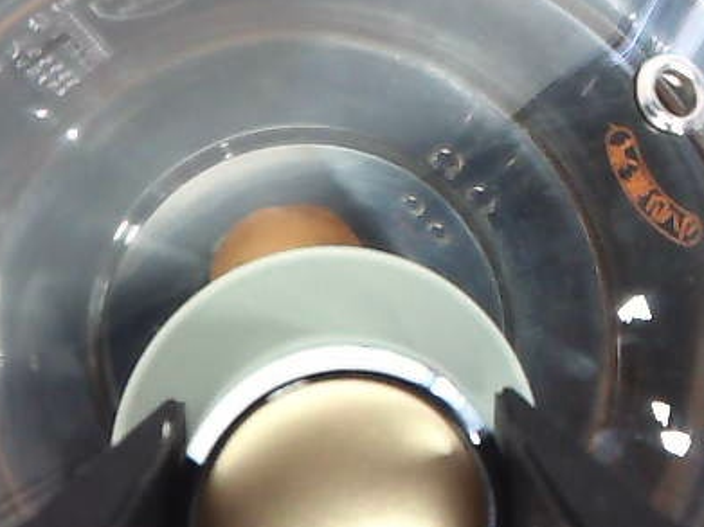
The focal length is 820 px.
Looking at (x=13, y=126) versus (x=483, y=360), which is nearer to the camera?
(x=483, y=360)

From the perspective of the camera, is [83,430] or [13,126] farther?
[83,430]

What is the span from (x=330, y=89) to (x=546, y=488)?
6.68 inches

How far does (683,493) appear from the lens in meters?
0.213

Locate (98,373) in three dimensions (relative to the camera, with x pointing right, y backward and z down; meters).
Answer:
(-0.080, -0.260, 0.034)

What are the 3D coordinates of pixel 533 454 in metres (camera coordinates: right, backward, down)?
(0.023, -0.106, 0.024)

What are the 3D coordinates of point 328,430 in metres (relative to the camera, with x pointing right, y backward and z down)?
(-0.003, -0.108, 0.022)

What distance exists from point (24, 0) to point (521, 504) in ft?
0.451

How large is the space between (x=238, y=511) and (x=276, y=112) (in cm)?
16.5

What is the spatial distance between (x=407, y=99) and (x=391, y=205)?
0.038m

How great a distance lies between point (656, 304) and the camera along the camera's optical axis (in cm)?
22.6

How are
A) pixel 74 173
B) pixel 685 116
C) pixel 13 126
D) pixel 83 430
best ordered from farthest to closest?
pixel 83 430
pixel 74 173
pixel 13 126
pixel 685 116

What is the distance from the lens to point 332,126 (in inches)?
10.16

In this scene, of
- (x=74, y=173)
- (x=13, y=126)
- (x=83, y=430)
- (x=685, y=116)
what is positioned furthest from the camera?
(x=83, y=430)

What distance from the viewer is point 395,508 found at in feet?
0.355

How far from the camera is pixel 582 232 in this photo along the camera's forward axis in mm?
253

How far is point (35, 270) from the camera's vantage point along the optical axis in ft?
0.774

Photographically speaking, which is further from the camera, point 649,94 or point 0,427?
point 0,427

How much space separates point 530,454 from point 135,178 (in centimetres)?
17.6

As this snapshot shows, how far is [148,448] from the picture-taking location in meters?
0.107

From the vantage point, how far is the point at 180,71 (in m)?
0.226

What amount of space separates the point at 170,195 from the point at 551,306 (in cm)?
12.7

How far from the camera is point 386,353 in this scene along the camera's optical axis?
0.366 feet
